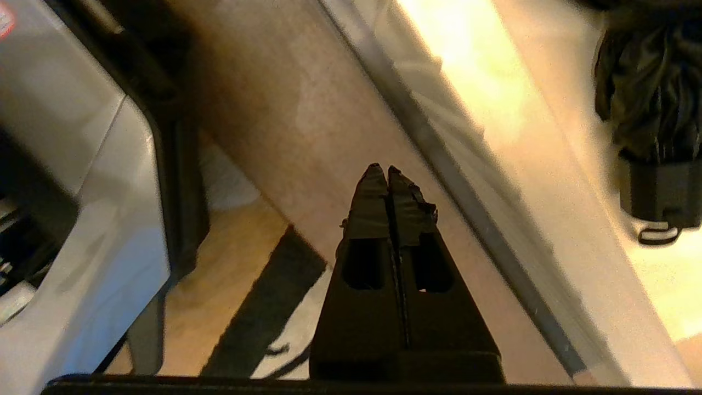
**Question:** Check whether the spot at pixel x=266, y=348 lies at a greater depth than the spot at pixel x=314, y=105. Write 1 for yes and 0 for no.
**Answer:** 1

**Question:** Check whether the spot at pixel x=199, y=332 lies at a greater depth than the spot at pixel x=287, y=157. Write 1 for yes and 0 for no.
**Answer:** 1

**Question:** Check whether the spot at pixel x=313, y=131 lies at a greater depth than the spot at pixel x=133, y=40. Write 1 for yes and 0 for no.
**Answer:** 1

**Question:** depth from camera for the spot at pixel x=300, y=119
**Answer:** Depth: 49.6 cm.

